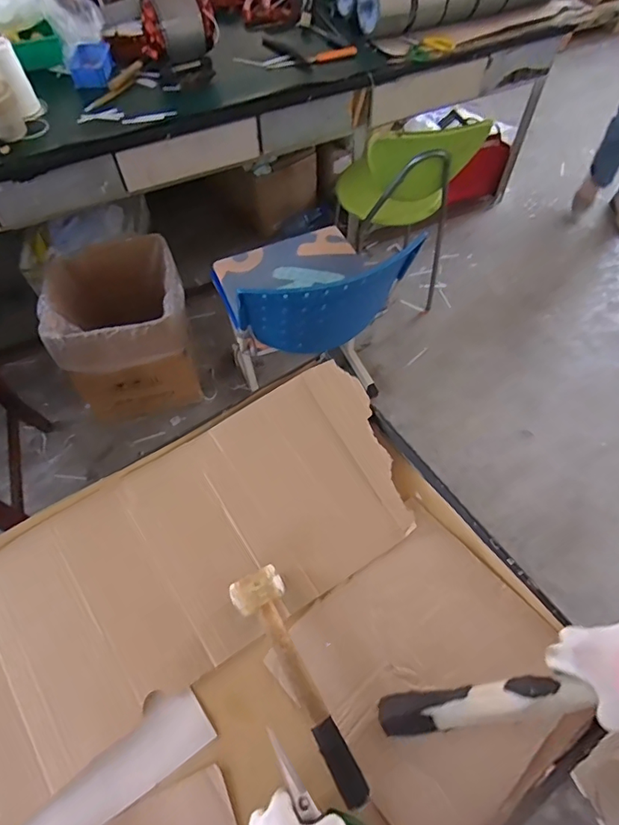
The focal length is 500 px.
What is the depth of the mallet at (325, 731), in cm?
56.7
